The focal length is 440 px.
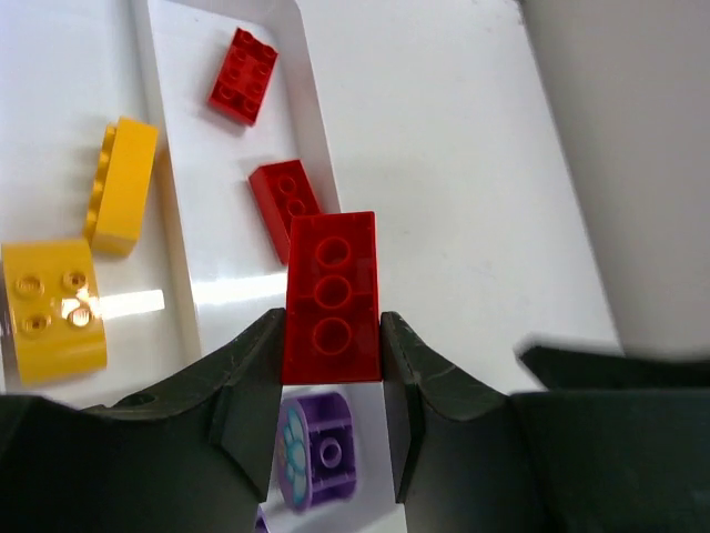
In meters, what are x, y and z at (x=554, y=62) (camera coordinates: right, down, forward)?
(0.278, -0.297, 0.608)

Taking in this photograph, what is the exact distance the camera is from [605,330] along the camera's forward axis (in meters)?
0.547

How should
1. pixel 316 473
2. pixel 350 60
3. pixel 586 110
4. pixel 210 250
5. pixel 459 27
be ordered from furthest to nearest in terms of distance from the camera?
pixel 586 110 → pixel 459 27 → pixel 350 60 → pixel 210 250 → pixel 316 473

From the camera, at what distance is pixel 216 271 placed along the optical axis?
0.861ft

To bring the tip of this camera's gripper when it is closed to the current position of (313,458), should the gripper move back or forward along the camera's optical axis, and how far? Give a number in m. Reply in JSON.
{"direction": "forward", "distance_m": 0.086}

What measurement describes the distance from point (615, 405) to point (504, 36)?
0.622 meters

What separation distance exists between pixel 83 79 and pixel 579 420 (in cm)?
29.3

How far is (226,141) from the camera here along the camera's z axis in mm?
283

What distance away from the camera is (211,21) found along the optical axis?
0.295 m

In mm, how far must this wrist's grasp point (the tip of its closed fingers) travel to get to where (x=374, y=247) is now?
28

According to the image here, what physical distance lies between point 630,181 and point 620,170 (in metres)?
0.020

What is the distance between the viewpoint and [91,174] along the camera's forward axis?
232mm

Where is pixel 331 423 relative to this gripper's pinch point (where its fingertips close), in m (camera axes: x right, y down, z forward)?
(-0.009, 0.068, 0.092)

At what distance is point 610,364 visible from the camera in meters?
0.179

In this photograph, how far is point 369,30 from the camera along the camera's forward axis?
1.296 ft

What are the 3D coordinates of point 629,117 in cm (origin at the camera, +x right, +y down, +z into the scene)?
(34.6, -19.8, 54.6)

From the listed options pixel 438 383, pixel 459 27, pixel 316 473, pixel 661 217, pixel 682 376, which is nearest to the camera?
pixel 438 383

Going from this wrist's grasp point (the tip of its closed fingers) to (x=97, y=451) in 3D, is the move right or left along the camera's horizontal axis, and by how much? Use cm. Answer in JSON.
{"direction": "left", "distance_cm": 2.0}

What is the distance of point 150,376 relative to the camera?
229 millimetres

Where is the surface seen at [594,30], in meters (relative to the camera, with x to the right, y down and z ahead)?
(0.311, -0.318, 0.563)

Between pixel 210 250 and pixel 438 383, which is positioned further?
pixel 210 250

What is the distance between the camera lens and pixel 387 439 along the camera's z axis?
266 millimetres

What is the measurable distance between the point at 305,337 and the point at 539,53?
2.095 ft

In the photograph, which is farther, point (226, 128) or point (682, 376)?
point (226, 128)

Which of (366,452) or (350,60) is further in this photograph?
(350,60)

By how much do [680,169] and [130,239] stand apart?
591 mm

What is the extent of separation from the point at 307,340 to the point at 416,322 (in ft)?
0.740
